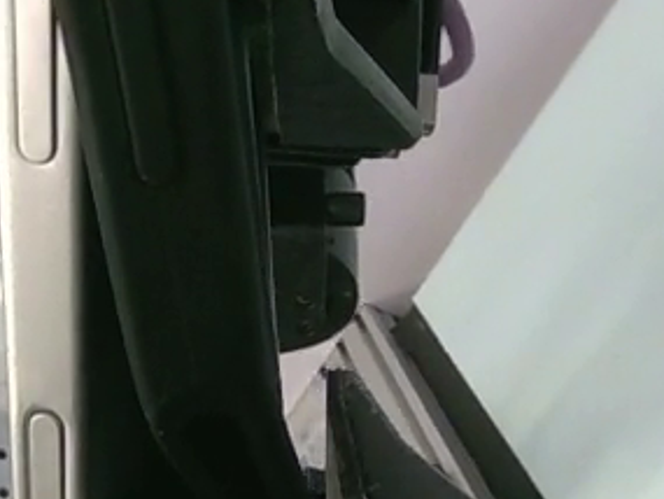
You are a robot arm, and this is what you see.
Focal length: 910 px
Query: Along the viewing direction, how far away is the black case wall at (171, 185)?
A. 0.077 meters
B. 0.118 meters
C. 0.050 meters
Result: A
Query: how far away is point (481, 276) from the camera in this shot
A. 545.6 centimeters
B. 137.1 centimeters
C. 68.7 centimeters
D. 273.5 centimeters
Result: C
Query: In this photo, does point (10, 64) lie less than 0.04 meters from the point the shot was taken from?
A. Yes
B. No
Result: B
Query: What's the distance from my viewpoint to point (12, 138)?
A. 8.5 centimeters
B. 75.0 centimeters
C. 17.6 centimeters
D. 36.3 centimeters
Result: A
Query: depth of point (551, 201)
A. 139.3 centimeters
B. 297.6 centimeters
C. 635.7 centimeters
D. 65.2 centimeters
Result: D
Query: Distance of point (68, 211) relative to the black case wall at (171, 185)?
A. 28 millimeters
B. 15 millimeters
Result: B
